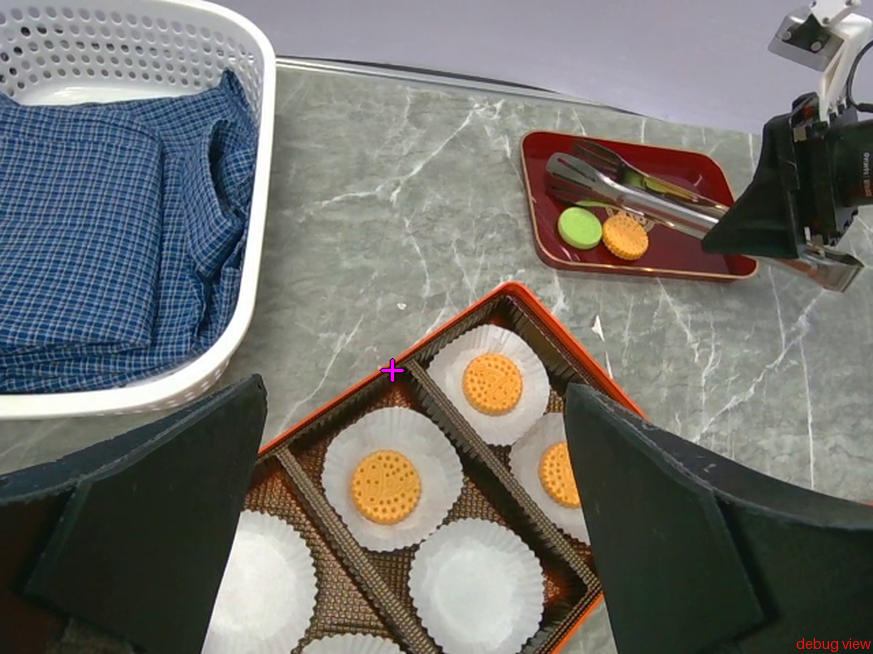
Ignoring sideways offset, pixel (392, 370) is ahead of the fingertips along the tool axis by 5 inches.
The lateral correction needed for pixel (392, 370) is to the left.
